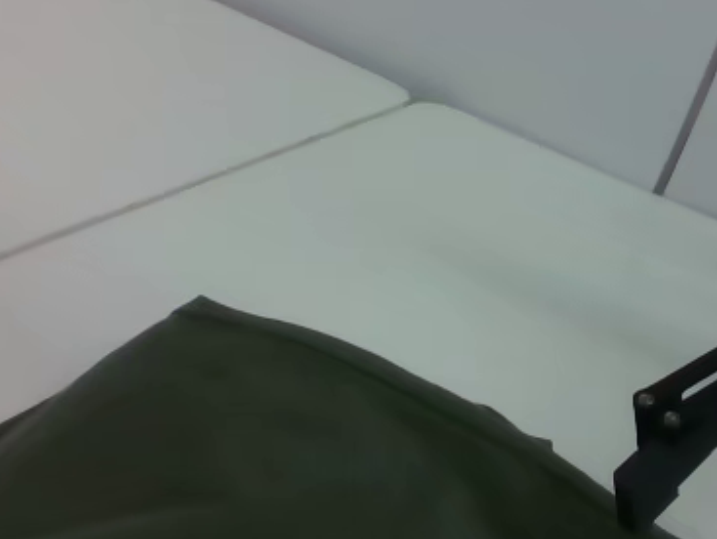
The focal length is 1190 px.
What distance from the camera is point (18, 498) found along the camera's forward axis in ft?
1.23

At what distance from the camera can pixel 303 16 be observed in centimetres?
91.8

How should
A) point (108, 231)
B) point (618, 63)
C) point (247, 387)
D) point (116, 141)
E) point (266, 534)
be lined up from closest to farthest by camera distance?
point (266, 534) < point (247, 387) < point (108, 231) < point (116, 141) < point (618, 63)

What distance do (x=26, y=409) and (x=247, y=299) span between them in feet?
0.44

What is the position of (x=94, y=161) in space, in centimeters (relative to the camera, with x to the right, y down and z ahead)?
(-13.4, -5.5, 61.3)

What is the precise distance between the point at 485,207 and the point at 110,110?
225mm

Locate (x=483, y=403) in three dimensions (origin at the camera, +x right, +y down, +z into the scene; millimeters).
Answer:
(54, 58, 510)

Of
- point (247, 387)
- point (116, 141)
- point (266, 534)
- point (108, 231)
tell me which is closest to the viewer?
point (266, 534)

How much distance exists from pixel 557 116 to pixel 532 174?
81 mm

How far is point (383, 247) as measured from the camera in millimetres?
626

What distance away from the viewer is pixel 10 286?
0.48 meters

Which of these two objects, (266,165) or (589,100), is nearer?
(266,165)

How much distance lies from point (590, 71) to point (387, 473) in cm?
47.5

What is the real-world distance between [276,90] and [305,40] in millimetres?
141

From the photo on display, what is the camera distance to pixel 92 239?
538 millimetres

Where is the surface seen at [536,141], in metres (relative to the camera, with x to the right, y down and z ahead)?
(0.130, -0.093, 0.865)

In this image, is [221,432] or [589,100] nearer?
[221,432]

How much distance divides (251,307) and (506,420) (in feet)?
0.41

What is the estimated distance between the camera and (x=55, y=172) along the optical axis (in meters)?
0.59

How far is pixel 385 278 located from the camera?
23.33 inches

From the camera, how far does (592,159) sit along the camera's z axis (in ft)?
2.80

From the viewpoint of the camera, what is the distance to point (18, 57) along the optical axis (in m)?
0.71

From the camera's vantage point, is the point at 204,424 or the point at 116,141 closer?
the point at 204,424
